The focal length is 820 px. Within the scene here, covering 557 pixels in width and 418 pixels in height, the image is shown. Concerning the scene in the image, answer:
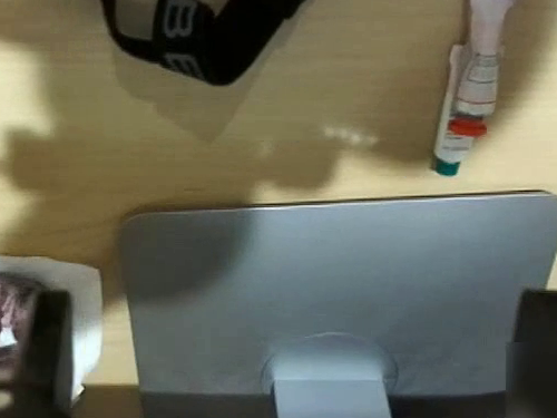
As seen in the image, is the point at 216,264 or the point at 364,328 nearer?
the point at 216,264

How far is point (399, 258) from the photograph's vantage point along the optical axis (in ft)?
1.582

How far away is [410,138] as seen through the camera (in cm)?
44.0

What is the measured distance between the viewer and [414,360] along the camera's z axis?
53.2 cm

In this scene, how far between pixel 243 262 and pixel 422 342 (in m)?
0.130

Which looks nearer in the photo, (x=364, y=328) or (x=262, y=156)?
(x=262, y=156)

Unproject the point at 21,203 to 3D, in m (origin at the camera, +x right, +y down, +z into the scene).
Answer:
(-0.142, -0.003, 0.439)

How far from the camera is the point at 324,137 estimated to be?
43.4 centimetres

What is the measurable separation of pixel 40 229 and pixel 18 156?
51mm

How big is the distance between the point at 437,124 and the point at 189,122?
12.6cm

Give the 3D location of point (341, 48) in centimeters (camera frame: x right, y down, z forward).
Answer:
(2.9, -7.6, 40.3)

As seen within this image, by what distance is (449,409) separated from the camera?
0.563m

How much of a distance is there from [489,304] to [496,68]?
0.548 feet

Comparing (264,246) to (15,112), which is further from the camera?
(264,246)

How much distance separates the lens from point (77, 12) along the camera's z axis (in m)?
0.374

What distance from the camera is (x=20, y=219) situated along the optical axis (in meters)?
0.445

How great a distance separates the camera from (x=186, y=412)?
0.547m
